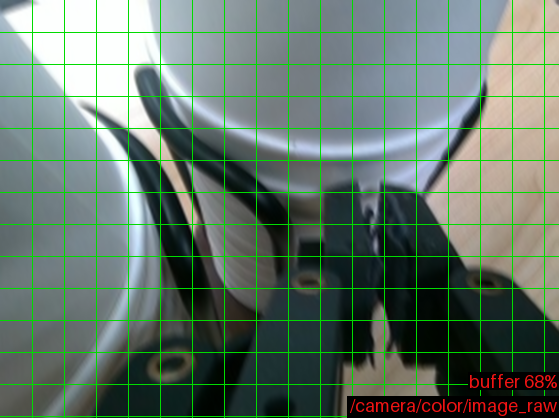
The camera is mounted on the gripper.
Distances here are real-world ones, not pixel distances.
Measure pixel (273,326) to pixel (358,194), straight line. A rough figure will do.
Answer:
4 centimeters
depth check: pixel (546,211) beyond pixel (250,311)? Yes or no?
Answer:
Yes
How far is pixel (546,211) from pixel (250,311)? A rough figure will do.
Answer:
19 centimeters
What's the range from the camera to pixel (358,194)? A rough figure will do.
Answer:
9 centimeters
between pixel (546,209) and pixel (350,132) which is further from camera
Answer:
Pixel (546,209)
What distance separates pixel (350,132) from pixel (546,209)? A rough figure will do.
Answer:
23 centimeters
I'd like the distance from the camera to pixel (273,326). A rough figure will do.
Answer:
6 centimeters
